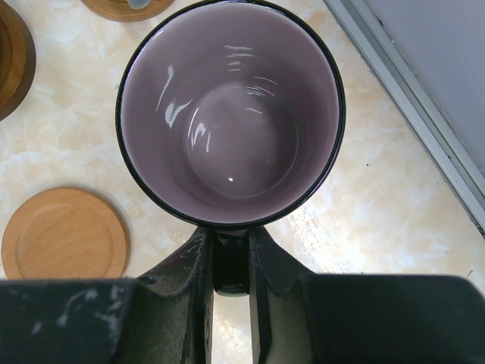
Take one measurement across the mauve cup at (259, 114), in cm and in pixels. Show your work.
Physical size ≈ 8.9 cm
Edge pixels: (116, 114), (344, 114)
Size in the image = 344 - 116 = 228 px
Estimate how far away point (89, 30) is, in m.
0.23
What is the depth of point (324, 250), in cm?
22.6
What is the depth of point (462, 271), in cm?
23.0
